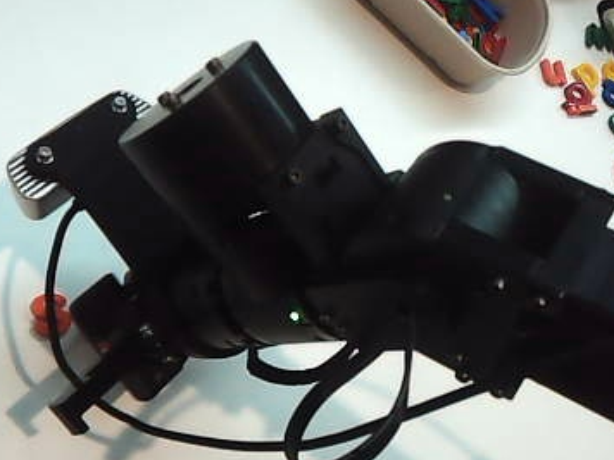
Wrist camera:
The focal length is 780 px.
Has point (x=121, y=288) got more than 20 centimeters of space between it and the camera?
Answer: Yes
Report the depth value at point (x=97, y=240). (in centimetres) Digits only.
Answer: 46.7
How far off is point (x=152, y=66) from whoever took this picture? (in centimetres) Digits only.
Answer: 52.6
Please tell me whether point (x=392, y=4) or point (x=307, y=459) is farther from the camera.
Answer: point (x=392, y=4)
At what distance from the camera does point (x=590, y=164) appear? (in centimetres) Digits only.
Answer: 67.7
